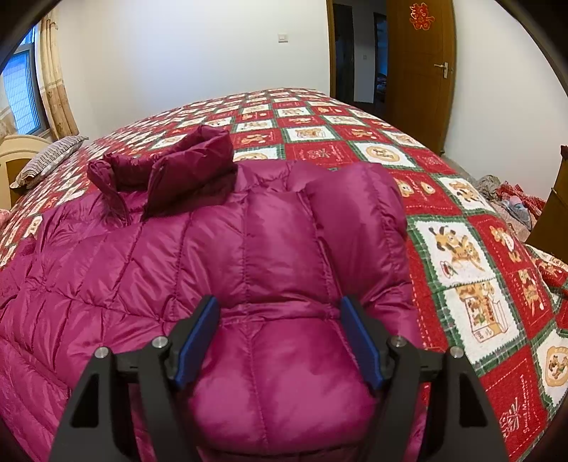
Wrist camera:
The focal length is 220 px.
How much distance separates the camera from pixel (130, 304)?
11.0 cm
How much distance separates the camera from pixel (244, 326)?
10.5 cm
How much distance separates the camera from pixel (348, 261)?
11.7 cm
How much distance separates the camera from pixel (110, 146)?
56.8 cm
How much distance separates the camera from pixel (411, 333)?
8.5 cm
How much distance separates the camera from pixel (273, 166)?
20.9 cm
